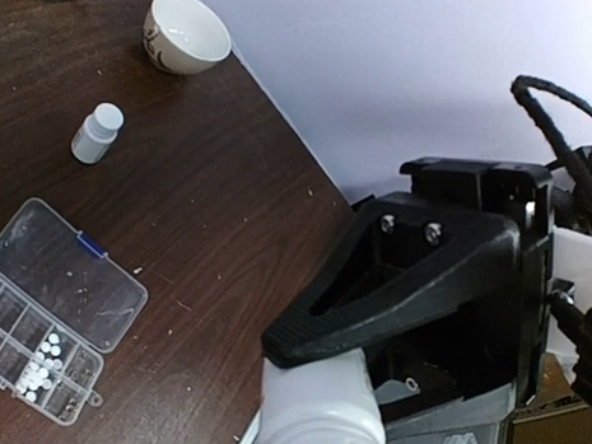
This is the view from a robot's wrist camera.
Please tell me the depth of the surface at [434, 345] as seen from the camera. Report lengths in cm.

16.4 centimetres

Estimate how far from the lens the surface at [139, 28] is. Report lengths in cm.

50.5 centimetres

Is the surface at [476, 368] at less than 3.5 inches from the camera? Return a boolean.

false

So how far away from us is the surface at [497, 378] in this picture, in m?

0.135 metres

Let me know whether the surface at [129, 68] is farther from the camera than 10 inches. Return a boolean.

true

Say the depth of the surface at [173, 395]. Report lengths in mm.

350 millimetres

